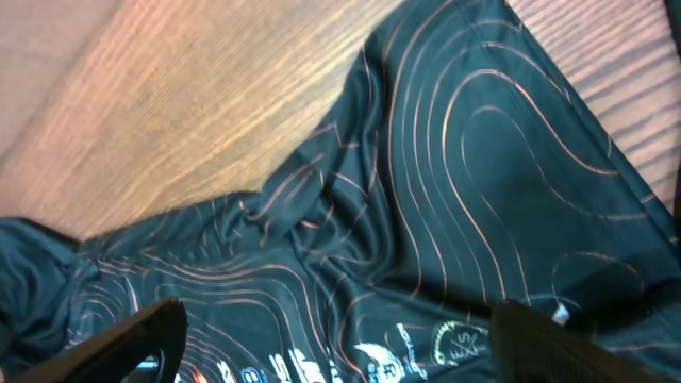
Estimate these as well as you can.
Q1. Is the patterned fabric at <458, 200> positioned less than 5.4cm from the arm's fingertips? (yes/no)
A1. no

